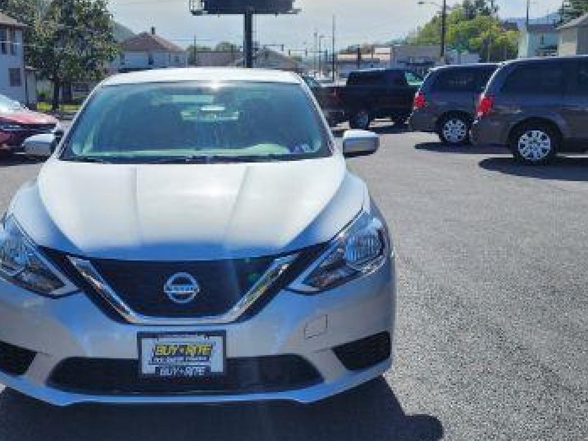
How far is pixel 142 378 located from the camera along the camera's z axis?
282 cm

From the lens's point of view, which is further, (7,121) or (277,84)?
(7,121)

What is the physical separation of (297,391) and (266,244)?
59cm

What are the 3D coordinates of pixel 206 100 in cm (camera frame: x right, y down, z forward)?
(-54, -74, 461)

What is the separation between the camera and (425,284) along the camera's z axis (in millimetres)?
5803

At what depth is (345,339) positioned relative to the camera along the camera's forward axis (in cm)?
303

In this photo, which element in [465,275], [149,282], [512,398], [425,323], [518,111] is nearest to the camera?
[149,282]

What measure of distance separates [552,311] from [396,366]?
62.6 inches

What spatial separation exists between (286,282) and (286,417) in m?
0.85

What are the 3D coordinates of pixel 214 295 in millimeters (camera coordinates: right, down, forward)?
(-303, 286, 2834)

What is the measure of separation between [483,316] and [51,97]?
70617mm

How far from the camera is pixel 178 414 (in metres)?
3.44

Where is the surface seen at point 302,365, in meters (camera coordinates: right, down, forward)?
(0.03, 0.57, 2.94)

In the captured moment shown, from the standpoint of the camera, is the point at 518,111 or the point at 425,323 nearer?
the point at 425,323

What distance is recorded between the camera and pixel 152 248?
286 cm

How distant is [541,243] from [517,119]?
6.51 m

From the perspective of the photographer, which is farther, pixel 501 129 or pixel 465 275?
pixel 501 129

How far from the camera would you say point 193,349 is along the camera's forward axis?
2.79 meters

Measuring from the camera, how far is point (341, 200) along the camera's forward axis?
11.4 ft

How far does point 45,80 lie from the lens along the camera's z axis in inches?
2482

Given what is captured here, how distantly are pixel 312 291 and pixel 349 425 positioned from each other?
31.8 inches

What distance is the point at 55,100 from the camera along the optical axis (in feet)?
179

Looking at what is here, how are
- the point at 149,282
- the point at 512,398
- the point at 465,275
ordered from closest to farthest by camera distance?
1. the point at 149,282
2. the point at 512,398
3. the point at 465,275
